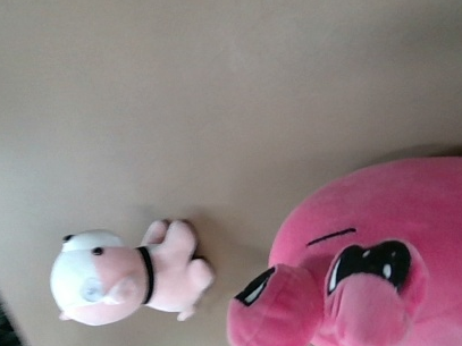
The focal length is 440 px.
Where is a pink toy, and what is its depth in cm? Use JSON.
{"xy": [103, 279], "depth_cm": 48.0}
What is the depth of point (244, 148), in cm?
44.3
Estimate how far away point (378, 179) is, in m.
0.285
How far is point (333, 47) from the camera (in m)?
0.334
